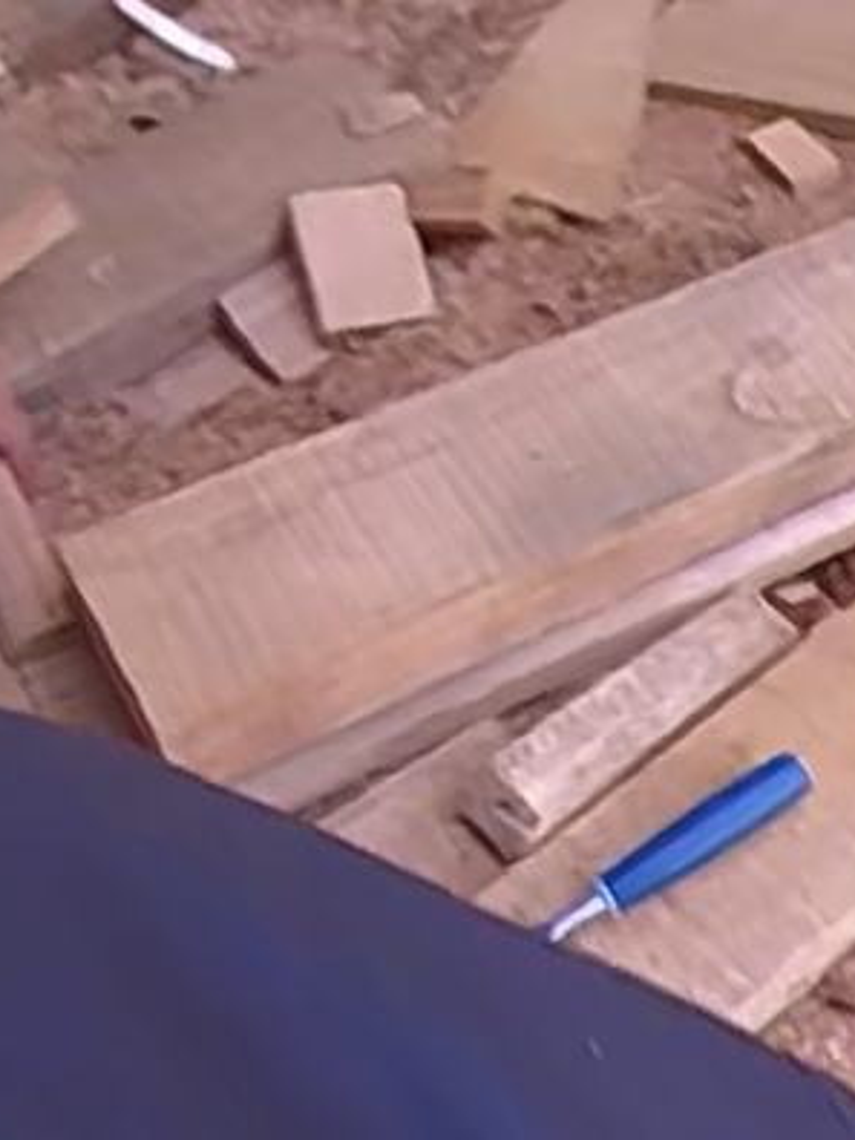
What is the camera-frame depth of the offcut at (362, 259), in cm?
118.1
